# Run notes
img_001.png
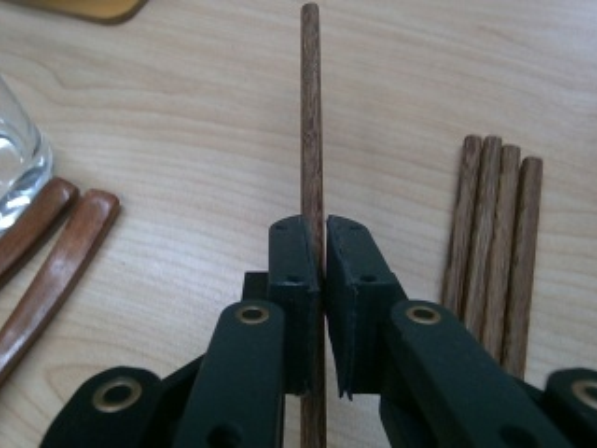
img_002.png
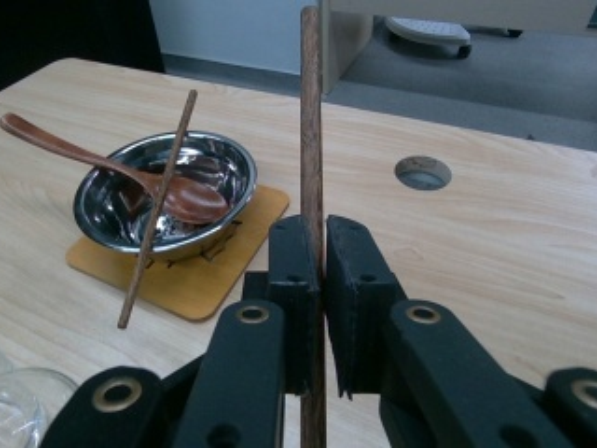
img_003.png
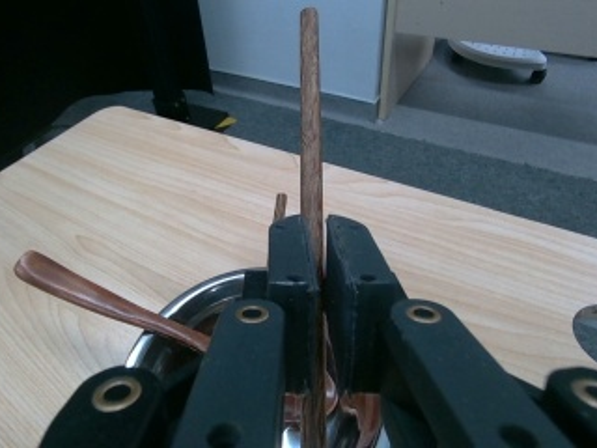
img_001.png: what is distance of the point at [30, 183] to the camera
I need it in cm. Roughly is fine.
Approximately 16 centimeters.
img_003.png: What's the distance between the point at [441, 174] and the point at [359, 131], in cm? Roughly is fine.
I get 35 centimeters.
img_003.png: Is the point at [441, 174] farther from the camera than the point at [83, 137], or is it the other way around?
The point at [441, 174] is deeper.
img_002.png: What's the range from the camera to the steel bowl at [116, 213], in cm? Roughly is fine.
Roughly 31 centimeters from the viewpoint.
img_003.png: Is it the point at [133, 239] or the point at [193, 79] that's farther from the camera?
Probably the point at [193, 79].
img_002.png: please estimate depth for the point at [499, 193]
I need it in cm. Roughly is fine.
It's roughly 35 centimeters from the lens.
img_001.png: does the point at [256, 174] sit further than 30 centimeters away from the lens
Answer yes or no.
No
